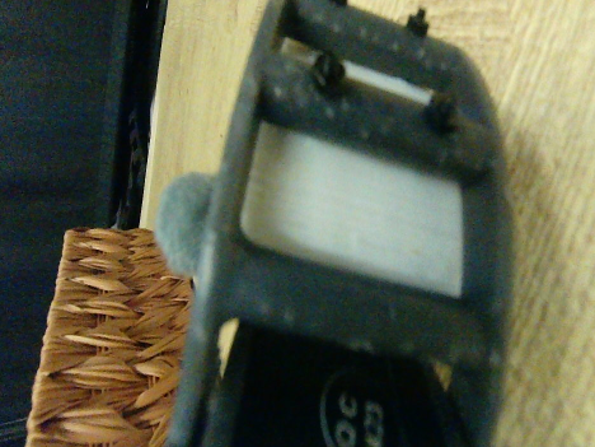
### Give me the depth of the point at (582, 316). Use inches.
Roughly 2.2 in from the viewpoint.

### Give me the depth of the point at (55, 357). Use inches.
Roughly 6.9 in from the viewpoint.

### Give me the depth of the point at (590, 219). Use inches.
Roughly 2.1 in from the viewpoint.

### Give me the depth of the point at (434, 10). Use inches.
Roughly 3.1 in from the viewpoint.

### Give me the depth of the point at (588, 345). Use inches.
Roughly 2.1 in from the viewpoint.

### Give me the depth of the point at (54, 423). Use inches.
Roughly 5.9 in from the viewpoint.

